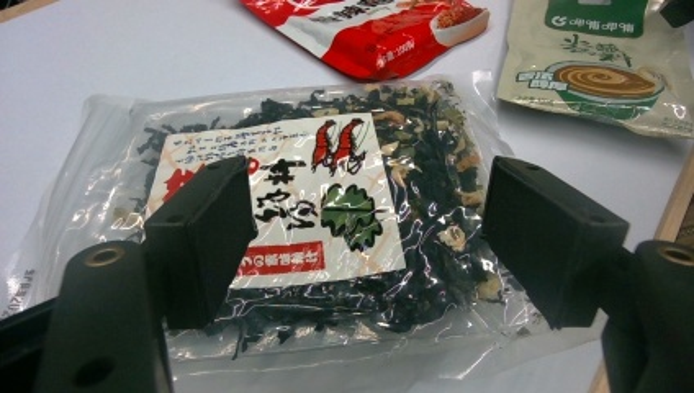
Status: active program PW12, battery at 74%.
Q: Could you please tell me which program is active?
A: The active program is PW12.
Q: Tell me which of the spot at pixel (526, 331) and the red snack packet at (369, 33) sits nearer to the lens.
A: the spot at pixel (526, 331)
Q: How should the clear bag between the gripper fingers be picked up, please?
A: Grip it gently around its filled middle, since the plastic is slippery and the dry contents could be crushed.
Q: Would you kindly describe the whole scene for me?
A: Several packaged foods lie on a white surface, with a large transparent bag of dark dried pieces in the middle. Two other packets, one red and one pale with green, are near the top of the view. Black gripper fingers reach in from the left and right.
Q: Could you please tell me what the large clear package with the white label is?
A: It is a clear plastic bag of dark dried food, which looks like a seaweed mix.
